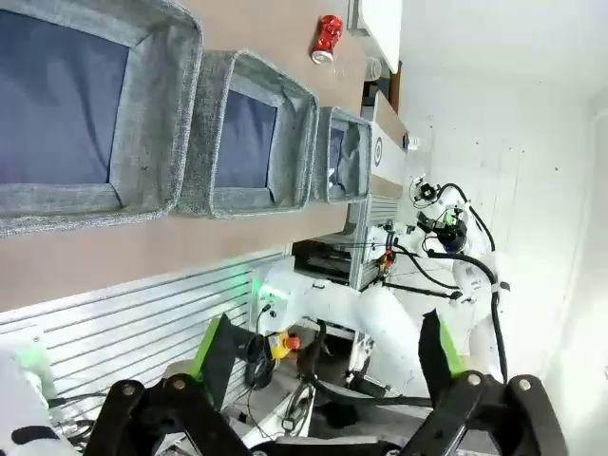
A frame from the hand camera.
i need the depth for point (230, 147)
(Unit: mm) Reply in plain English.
The picture puts point (230, 147) at a depth of 523 mm.
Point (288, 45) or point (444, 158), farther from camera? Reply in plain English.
Of point (288, 45) and point (444, 158), the more remote from the camera is point (444, 158).
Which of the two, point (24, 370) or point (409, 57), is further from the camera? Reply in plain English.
Between point (409, 57) and point (24, 370), the one that lies farther from the camera is point (409, 57).
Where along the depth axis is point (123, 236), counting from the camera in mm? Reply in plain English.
The camera is separated from point (123, 236) by 396 mm.
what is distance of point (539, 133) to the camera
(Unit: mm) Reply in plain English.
Relative to the camera, point (539, 133) sits at a depth of 1711 mm.
